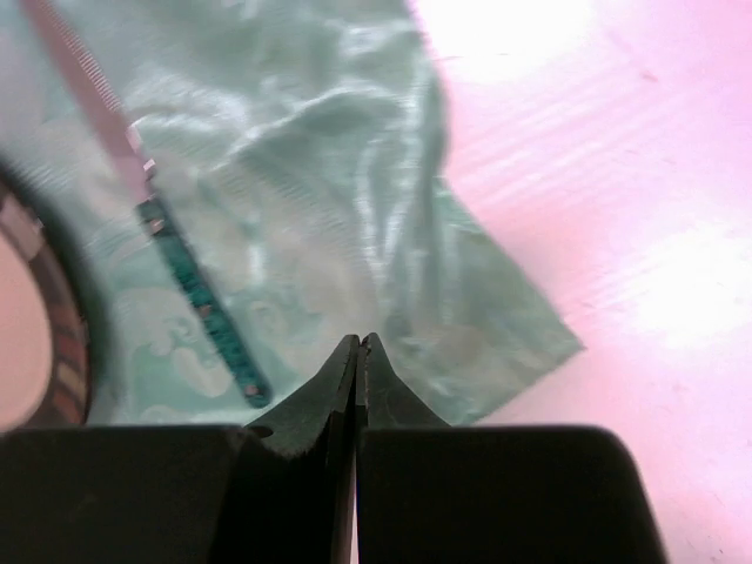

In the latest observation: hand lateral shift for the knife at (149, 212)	left 102 mm
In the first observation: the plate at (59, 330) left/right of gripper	left
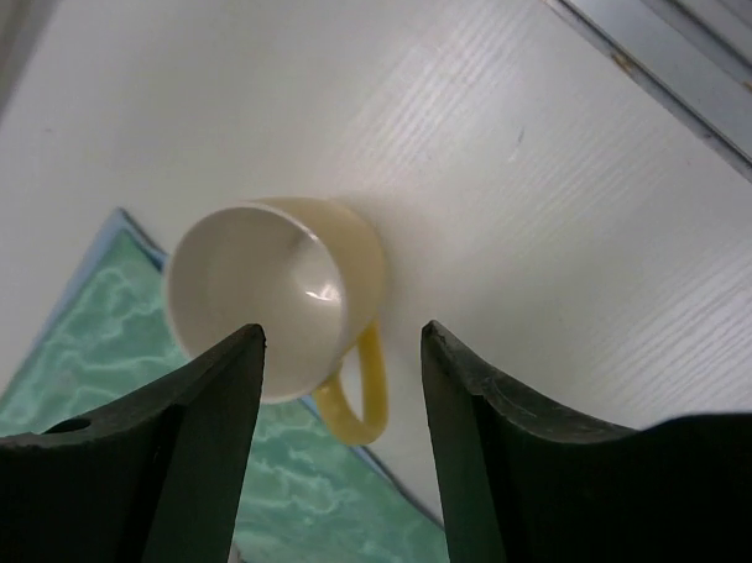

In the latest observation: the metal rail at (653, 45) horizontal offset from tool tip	right 144 mm
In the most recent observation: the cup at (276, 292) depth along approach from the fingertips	83 mm
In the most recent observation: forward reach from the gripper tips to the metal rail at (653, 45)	144 mm
